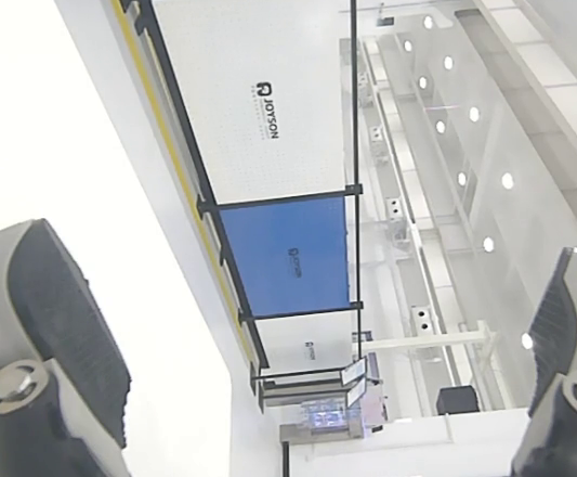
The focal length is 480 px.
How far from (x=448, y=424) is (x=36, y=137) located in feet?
11.776

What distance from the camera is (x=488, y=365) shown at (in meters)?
4.633

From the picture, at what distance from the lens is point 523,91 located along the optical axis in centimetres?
471.8

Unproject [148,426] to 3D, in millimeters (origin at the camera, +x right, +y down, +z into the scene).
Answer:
(-156, 209, 571)

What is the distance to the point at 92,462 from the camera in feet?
0.255

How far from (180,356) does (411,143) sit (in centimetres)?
556.7

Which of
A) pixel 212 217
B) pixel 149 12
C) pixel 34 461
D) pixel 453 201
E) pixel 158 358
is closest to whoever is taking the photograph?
pixel 34 461

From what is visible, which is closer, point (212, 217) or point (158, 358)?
point (158, 358)

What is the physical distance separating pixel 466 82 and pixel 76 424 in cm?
596.1

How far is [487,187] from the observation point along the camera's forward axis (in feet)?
16.530

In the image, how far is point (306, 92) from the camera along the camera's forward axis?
6.267ft

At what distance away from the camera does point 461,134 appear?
5.407 meters

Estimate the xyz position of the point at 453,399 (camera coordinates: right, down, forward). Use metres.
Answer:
(1.305, 1.236, 3.822)

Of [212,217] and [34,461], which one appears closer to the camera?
[34,461]

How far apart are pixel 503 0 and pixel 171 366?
225.33 inches

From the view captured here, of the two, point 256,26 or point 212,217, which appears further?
point 212,217

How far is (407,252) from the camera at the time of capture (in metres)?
5.226

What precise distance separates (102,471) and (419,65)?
6434 mm

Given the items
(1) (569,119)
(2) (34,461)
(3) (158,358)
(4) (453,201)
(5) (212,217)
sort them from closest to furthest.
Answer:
(2) (34,461) → (3) (158,358) → (5) (212,217) → (1) (569,119) → (4) (453,201)

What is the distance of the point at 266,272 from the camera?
2.517 metres

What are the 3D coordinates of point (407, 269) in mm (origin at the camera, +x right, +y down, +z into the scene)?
(1302, 308, 5131)

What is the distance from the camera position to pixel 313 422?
3597 millimetres

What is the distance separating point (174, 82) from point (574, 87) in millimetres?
3978
